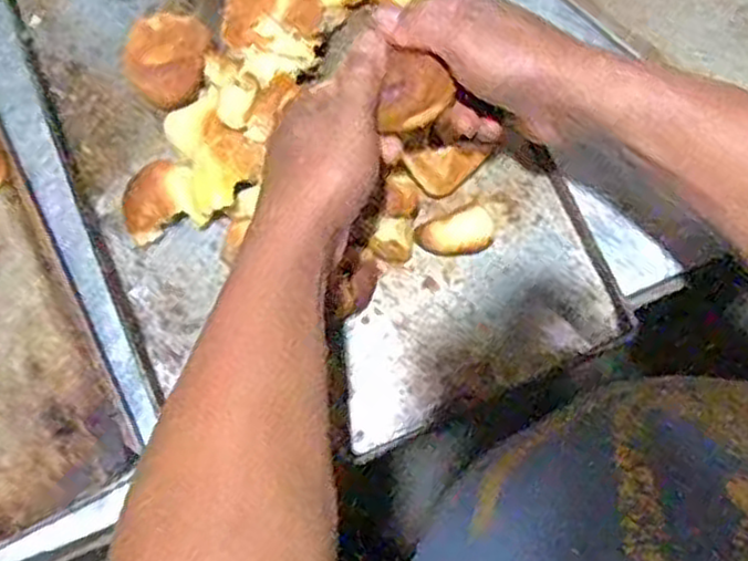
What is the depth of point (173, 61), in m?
0.559
